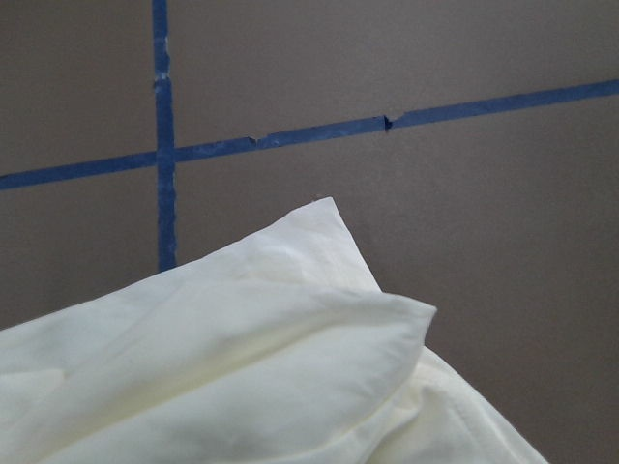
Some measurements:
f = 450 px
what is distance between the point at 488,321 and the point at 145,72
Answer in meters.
Somewhere around 0.242 m.

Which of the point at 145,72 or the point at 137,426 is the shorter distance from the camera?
The point at 137,426.

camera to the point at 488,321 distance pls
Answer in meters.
It's about 0.201 m away.

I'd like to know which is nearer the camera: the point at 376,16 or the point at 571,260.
The point at 571,260.

